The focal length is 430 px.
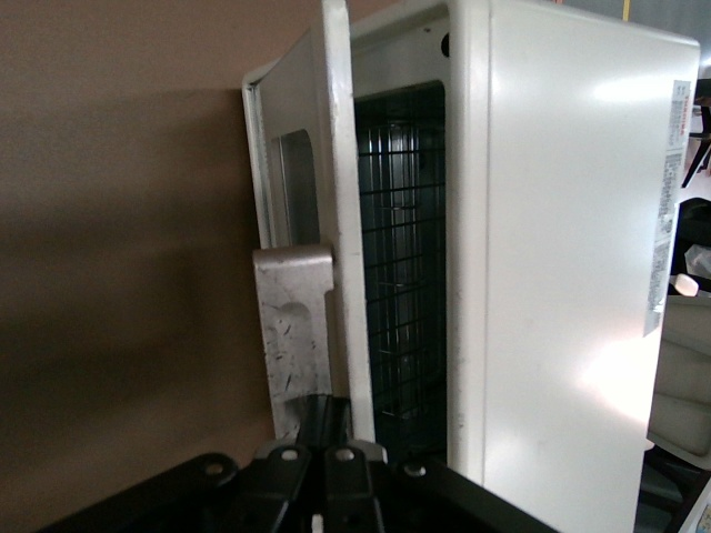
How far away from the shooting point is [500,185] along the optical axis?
15.3 cm

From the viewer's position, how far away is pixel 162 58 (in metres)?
0.265

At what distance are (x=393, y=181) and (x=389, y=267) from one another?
0.227 ft

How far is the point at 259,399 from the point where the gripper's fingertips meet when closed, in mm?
214

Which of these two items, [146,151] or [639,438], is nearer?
[146,151]

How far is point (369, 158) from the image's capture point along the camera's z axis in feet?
1.054

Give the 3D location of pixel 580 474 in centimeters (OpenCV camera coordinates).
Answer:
(12.6, 11.9, 24.3)

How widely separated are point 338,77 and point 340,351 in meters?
0.089

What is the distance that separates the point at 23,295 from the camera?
243 mm

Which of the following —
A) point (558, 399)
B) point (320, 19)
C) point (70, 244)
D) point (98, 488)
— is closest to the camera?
point (320, 19)

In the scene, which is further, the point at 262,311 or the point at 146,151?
the point at 146,151

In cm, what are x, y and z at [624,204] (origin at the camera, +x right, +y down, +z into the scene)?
(13.5, -3.2, 21.6)

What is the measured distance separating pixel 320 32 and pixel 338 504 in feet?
0.413

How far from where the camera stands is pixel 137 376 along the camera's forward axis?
0.288 m

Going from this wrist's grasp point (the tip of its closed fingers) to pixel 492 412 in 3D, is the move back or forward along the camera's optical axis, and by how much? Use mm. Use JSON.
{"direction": "forward", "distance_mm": 22}

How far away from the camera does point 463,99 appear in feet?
0.452

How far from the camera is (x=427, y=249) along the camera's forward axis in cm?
36.3

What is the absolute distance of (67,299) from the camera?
10.06 inches

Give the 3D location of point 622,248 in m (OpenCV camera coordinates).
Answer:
(0.138, -0.010, 0.224)

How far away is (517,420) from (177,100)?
27.1 cm

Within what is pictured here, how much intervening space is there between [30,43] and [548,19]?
0.256 m

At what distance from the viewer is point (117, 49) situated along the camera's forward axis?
0.819ft

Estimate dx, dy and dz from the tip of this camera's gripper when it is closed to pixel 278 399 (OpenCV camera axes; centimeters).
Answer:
(-1.9, -0.7, -0.5)

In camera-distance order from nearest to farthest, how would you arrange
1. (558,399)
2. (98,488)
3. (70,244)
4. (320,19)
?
(320,19) < (558,399) < (70,244) < (98,488)

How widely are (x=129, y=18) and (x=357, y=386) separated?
10.03 inches

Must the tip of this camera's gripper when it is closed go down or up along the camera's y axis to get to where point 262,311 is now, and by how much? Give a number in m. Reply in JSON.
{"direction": "up", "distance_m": 0.039}

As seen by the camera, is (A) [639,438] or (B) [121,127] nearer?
(B) [121,127]
